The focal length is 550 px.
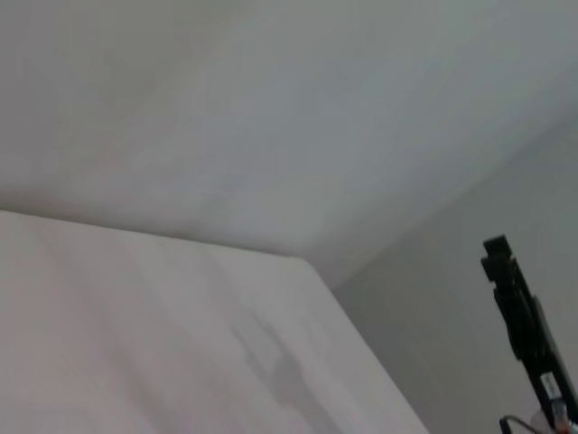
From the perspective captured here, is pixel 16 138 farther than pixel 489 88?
No

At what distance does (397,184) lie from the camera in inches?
31.64

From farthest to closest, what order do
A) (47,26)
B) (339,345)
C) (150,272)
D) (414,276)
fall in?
(414,276), (339,345), (150,272), (47,26)

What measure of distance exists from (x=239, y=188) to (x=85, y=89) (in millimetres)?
231

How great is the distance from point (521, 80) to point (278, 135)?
410mm

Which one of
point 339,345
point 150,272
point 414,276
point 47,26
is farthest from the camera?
point 414,276

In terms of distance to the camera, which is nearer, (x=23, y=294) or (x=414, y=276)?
(x=23, y=294)

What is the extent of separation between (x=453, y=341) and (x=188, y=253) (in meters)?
0.633

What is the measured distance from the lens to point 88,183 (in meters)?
0.433

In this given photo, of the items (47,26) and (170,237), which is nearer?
(47,26)

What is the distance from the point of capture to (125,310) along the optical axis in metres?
0.416

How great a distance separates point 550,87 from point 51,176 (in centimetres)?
73.2

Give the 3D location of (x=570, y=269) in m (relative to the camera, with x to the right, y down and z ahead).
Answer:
(0.495, 0.087, 0.957)

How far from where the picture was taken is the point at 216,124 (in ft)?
1.521

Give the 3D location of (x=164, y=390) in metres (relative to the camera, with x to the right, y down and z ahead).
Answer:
(-0.083, 0.120, 0.390)

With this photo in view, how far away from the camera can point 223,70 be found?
0.417 m

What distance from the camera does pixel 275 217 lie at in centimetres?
66.9

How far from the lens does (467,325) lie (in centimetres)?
100.1

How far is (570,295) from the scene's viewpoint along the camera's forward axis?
95.5 centimetres

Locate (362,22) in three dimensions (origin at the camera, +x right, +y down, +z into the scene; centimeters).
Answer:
(6.7, -16.6, 46.5)

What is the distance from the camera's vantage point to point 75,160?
0.406 metres

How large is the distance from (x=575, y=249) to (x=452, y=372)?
0.304 metres

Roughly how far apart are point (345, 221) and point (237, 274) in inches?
9.67
